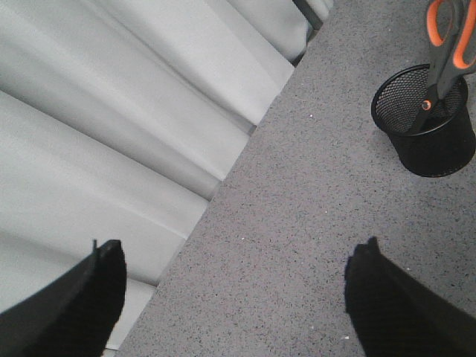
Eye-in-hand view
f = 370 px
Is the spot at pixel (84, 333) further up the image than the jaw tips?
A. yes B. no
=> B.
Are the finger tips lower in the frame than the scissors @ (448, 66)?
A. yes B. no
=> A.
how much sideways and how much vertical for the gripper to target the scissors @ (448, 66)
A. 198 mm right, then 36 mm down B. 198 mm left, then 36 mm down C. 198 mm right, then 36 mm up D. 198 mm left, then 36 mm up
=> C.
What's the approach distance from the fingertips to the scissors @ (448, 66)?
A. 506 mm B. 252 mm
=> B.
